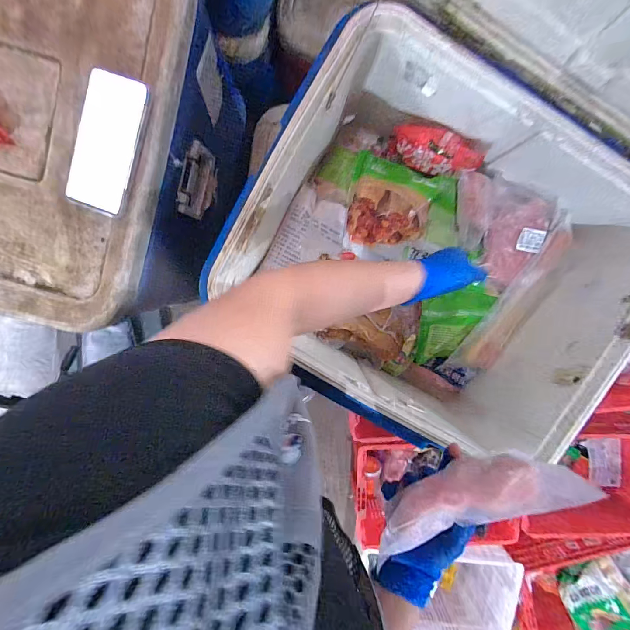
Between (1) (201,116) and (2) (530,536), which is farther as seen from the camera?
(2) (530,536)

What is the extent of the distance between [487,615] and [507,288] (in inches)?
63.54

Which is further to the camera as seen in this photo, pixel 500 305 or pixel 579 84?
pixel 500 305

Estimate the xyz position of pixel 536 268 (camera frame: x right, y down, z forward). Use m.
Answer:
(0.413, -0.088, 0.629)

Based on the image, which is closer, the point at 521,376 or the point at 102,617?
the point at 102,617

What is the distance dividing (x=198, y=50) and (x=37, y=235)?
335 millimetres

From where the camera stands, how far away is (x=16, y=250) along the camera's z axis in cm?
45.6

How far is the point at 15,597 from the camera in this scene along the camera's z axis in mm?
62

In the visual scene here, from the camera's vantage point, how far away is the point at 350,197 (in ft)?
2.078

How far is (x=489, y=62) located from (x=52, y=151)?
59.7cm

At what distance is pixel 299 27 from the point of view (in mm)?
768

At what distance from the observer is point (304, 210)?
2.068ft

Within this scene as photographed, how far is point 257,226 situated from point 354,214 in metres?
0.199

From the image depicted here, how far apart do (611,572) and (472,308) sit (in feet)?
5.663

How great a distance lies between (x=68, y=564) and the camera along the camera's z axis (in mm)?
70

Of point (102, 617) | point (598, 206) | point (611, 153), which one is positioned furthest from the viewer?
point (598, 206)

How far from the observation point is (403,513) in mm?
380

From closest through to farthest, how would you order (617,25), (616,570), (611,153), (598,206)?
1. (617,25)
2. (611,153)
3. (598,206)
4. (616,570)

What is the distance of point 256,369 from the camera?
201mm

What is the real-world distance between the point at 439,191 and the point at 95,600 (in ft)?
2.090

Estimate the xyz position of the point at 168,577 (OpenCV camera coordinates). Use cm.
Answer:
(-3.8, 6.7, 8.6)

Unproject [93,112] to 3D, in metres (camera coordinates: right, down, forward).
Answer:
(-0.276, -0.252, 0.420)

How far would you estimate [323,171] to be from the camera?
0.684 meters
